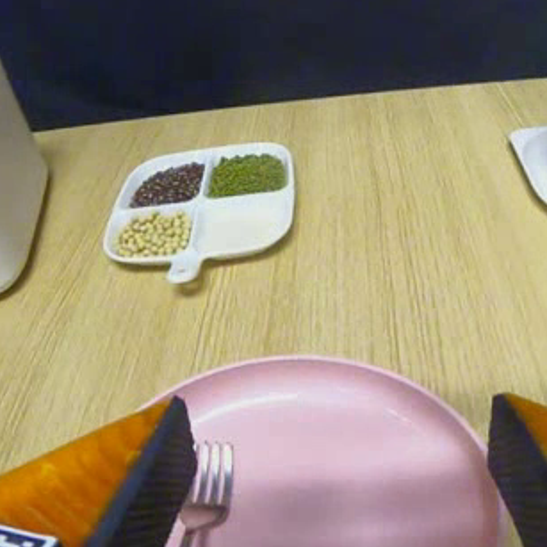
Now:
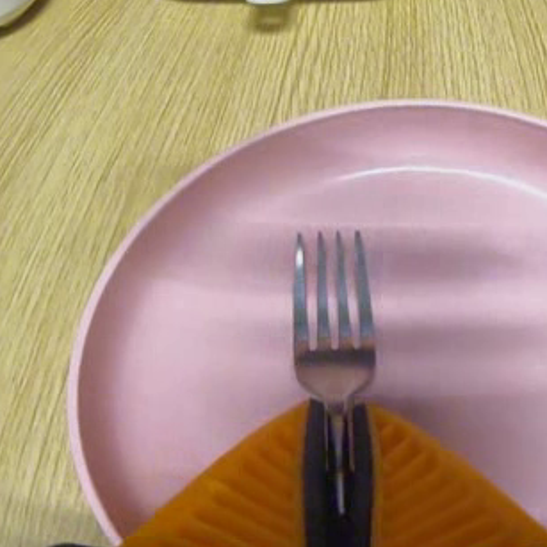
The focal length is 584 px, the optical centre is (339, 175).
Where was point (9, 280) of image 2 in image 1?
hidden
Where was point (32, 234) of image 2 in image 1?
[48, 449]
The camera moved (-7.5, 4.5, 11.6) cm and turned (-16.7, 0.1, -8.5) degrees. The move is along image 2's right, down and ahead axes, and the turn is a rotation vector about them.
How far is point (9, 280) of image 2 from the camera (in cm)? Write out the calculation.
In image 1: hidden, so can't triangulate
Estimated depth: about 18.3 cm
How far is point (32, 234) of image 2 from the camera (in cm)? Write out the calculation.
In image 1: (48, 449)
Lens distortion: too large to triangulate
Estimated depth: about 19.8 cm
